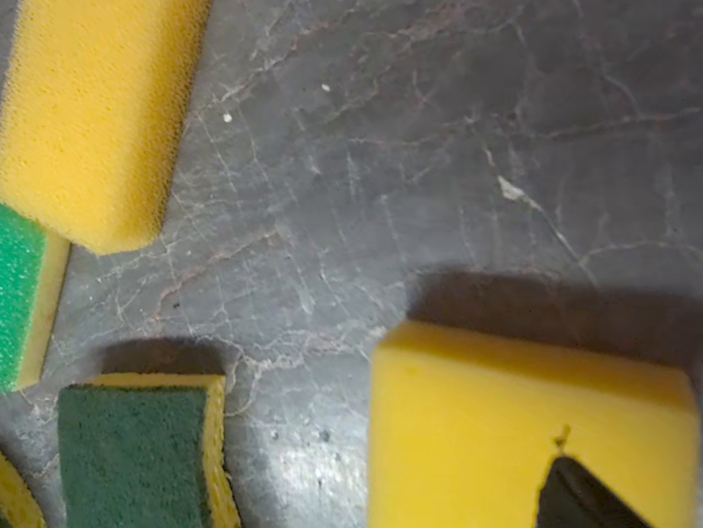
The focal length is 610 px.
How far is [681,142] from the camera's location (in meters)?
0.163

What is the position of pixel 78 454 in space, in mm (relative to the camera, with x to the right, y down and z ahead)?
(-101, 64, 222)

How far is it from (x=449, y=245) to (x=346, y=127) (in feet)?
0.150

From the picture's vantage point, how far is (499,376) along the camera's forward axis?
0.517 ft

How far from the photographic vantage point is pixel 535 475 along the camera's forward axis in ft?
0.515

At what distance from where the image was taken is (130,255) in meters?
0.231

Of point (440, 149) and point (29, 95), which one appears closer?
point (440, 149)

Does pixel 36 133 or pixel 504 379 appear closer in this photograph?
pixel 504 379

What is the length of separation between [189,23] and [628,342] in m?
0.156

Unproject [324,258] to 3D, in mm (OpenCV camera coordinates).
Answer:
(-10, -3, 201)

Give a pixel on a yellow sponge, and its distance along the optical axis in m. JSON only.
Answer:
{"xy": [470, 470], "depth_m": 0.162}

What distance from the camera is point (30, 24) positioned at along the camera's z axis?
0.202 m

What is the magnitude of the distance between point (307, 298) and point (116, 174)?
0.248 ft

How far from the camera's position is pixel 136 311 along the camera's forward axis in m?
0.233

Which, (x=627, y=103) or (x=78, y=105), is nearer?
(x=627, y=103)

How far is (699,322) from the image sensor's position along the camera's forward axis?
16.9 cm

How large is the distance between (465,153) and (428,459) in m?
0.077

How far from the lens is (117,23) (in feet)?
0.614
